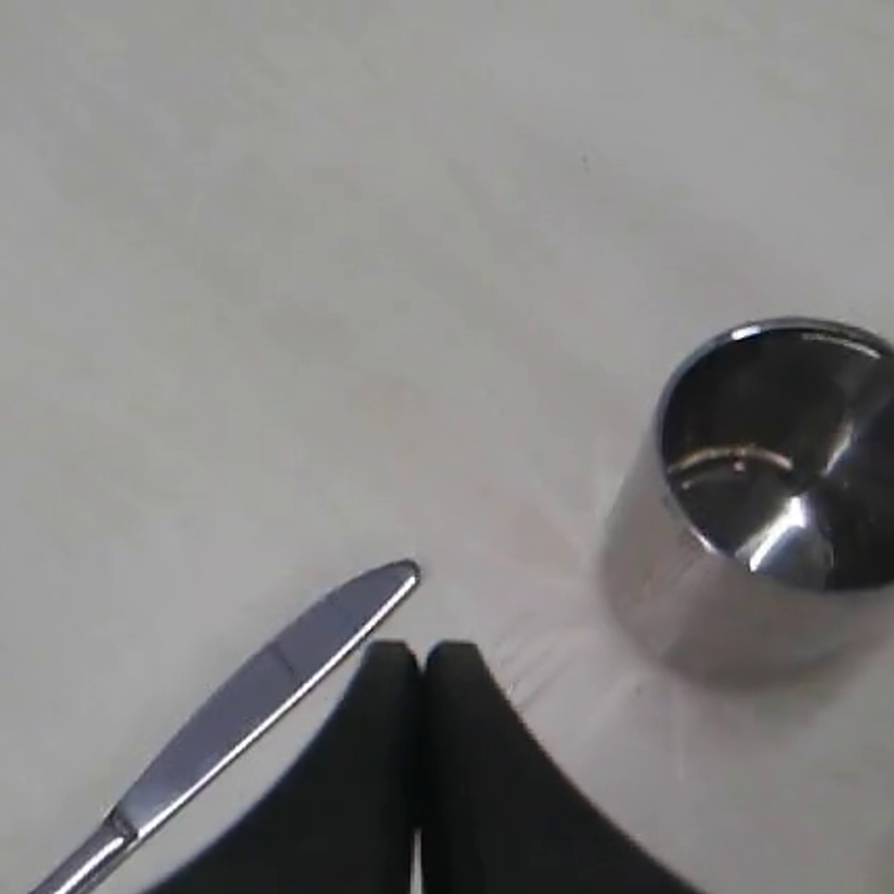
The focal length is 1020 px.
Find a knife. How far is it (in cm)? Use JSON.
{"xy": [274, 680], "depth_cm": 27.3}
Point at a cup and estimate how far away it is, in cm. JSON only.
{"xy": [795, 490], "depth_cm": 28.8}
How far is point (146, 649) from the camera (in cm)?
27.8
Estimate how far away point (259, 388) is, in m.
0.313
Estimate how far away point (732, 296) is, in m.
0.326
